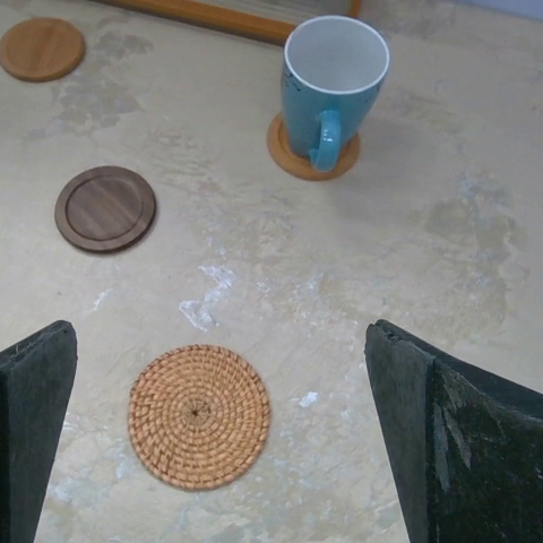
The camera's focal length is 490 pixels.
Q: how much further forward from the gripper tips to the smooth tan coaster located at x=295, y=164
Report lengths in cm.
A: 29.0 cm
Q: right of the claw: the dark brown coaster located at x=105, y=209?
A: No
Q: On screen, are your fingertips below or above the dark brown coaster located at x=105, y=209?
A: Below
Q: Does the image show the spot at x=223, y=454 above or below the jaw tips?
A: Below
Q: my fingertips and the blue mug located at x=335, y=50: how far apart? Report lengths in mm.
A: 343 mm
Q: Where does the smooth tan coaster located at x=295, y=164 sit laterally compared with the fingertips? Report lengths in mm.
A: Right: 67 mm
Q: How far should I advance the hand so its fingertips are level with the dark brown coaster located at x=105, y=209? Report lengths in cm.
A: 24.1 cm
